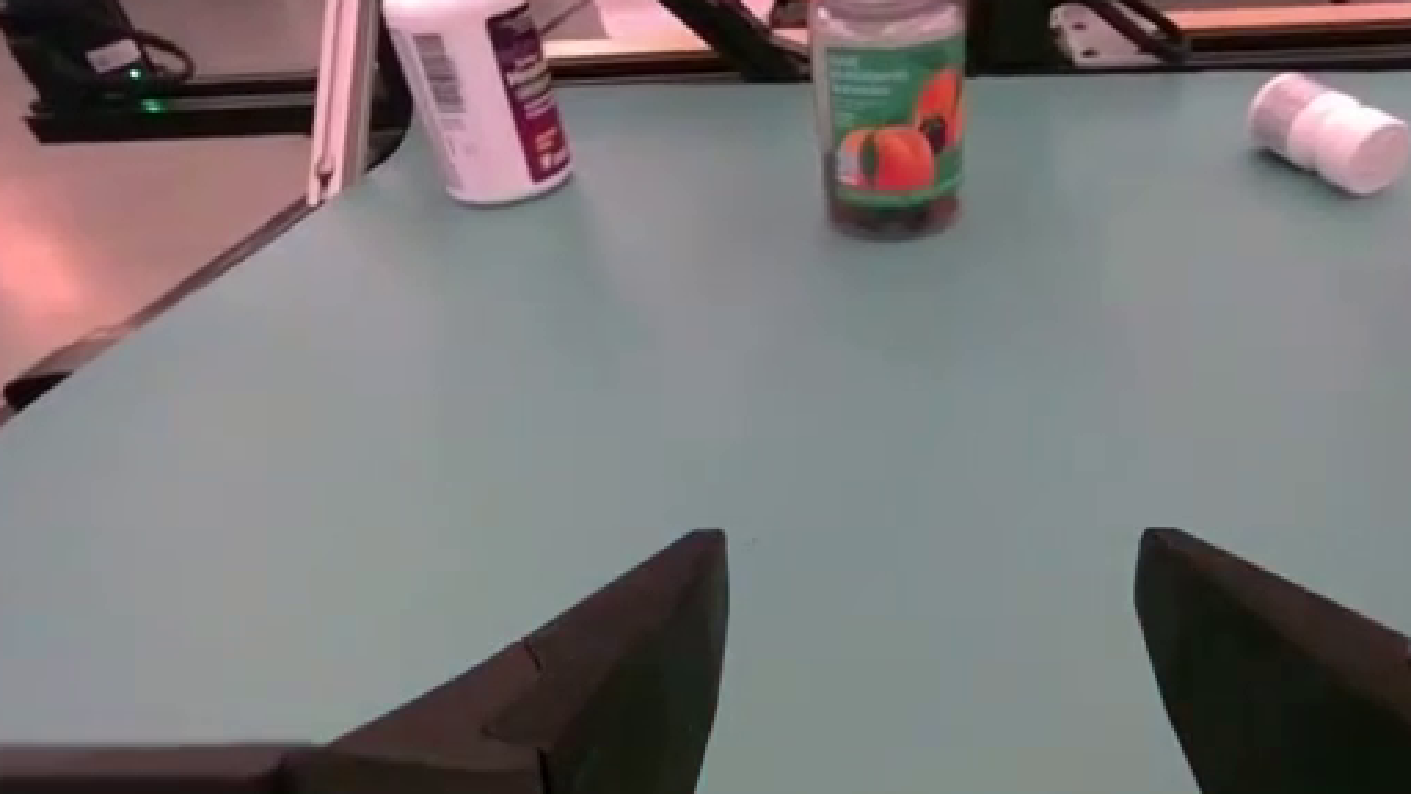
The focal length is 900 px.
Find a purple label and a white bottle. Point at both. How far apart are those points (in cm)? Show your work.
Purple label: at (524, 73), depth ≈ 41.9 cm
White bottle: at (458, 15), depth ≈ 39.2 cm
Gap across the image ≈ 2.6 cm
Depth gap = 41.9 − 39.2 = 2.7 cm
Total distance = √(gap across the image² + depth gap²) = √(2.6² + 2.7²) = 3.7 cm
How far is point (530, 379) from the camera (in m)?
0.321
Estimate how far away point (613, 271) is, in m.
0.380
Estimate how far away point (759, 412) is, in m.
0.297
